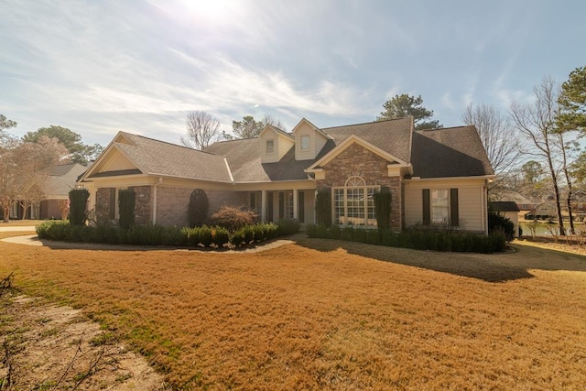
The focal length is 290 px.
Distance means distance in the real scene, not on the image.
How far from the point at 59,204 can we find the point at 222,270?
110 ft

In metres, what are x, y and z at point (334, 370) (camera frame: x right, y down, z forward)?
(0.52, 2.18, 3.59)

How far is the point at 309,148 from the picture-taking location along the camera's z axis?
19000 mm

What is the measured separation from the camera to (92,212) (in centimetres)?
1714

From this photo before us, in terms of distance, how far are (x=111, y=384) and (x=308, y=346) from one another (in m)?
2.44

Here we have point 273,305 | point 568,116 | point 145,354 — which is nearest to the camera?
point 145,354

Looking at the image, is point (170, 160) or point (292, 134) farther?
point (292, 134)

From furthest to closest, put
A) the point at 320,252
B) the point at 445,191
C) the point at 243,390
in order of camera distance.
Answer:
the point at 445,191 > the point at 320,252 > the point at 243,390

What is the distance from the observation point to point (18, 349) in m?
4.07

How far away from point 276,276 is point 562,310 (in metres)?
6.11

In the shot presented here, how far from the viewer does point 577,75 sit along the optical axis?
1803 cm

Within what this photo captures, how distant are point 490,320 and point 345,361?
10.1 ft

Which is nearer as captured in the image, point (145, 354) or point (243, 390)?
point (243, 390)

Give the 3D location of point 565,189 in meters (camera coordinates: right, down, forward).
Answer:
(22.39, -0.53, 23.64)

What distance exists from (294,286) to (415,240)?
7.65 meters

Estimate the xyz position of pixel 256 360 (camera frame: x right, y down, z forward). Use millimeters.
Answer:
(-472, 2153, 3758)

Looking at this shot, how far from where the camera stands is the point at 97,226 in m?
14.2

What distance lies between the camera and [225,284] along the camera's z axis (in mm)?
6836

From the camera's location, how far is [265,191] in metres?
18.4

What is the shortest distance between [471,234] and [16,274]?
15.6 meters

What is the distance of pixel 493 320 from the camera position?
511cm

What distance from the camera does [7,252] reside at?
36.2 ft

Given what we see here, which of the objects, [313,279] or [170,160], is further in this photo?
[170,160]
